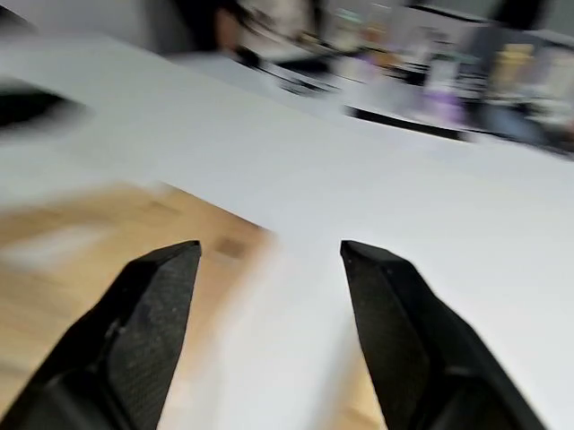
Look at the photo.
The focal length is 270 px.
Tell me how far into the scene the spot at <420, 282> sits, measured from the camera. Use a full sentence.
Looking through the camera, the spot at <420, 282> is about 65 mm away.
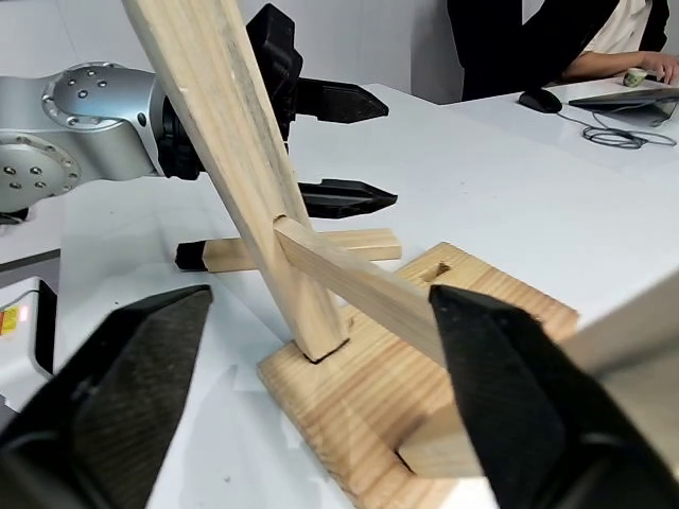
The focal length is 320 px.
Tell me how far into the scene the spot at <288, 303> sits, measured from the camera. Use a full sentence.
Looking through the camera, the spot at <288, 303> is about 197 mm away.
